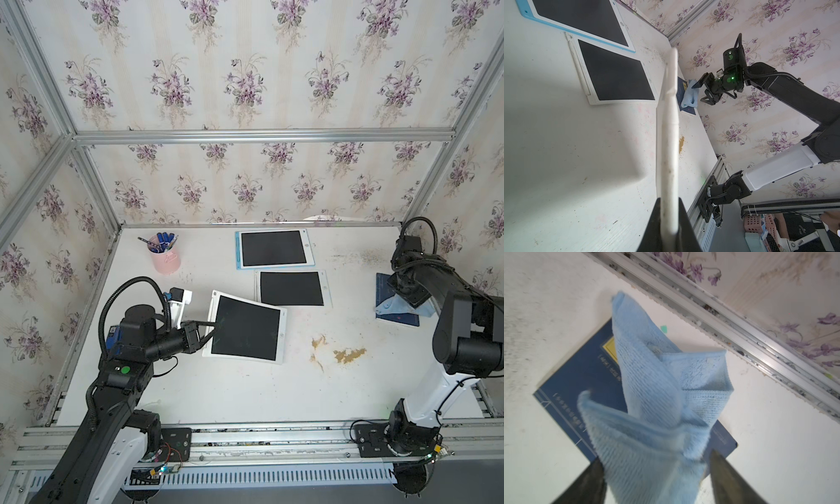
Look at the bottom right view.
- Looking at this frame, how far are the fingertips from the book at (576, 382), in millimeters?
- 114mm.
